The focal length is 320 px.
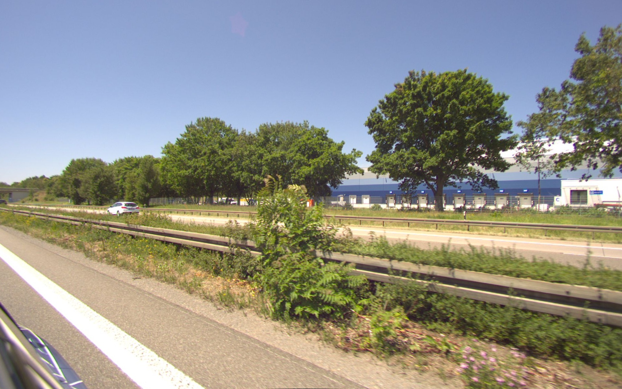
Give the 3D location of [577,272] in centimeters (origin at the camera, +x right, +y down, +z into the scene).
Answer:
(249, 70, 297)

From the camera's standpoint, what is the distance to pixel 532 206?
31.0 metres

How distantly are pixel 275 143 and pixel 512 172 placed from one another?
60.6m

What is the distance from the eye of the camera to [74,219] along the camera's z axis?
42.8 ft

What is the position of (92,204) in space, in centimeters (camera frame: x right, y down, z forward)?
(-5273, 261, 7965)

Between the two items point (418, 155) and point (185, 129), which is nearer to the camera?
point (418, 155)

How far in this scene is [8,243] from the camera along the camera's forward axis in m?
10.9

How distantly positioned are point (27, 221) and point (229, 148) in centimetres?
4288

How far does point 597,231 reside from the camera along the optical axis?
737 inches

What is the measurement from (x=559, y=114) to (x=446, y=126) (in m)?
10.4

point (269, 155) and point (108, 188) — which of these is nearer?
point (269, 155)

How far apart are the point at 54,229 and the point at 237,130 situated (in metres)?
61.6

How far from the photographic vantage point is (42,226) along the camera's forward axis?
15904 mm

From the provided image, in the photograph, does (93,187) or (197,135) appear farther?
(93,187)

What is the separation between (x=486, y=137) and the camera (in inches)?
1281

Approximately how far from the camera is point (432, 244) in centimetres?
428

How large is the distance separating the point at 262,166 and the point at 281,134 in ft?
20.0

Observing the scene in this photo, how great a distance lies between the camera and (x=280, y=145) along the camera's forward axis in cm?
5382

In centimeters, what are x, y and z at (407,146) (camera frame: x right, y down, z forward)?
(1257, -563, 4012)

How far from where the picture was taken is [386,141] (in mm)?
40090

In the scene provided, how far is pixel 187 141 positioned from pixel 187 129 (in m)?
2.46

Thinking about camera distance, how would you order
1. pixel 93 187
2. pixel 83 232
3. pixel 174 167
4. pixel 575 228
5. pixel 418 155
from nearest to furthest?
1. pixel 83 232
2. pixel 575 228
3. pixel 418 155
4. pixel 174 167
5. pixel 93 187

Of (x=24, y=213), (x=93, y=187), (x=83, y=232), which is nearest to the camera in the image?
(x=83, y=232)
